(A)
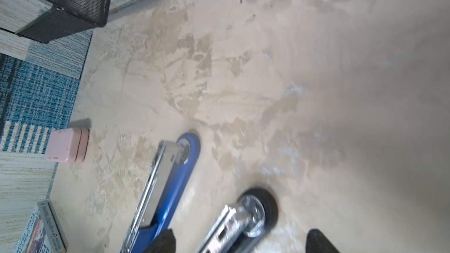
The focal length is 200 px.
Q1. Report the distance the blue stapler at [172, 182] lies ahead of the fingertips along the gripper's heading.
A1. It's 4.6 in.

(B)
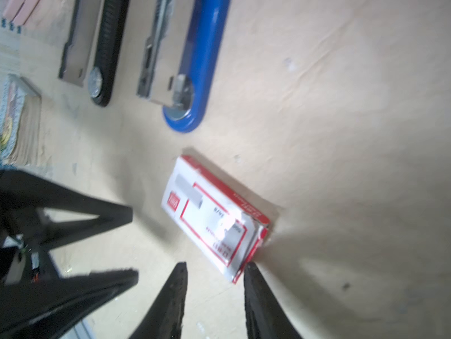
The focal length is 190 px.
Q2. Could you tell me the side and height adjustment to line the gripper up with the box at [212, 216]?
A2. That's 0.0 in to the left and 0.5 in up.

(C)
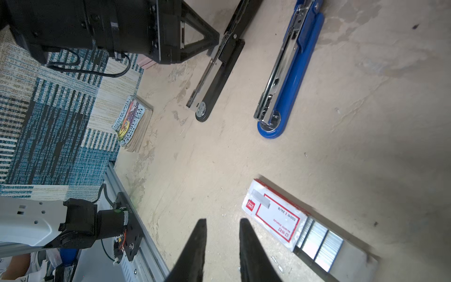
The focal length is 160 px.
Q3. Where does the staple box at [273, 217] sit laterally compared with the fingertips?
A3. From here, 2.3 in to the right.

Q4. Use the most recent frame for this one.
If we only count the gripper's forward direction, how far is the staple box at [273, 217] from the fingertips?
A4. 2.3 in more.

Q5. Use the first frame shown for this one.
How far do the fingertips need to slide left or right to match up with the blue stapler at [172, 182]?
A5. Estimate: 3.0 in to the left.

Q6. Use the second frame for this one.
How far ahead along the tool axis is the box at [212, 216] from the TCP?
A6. About 1.0 in, forward only.

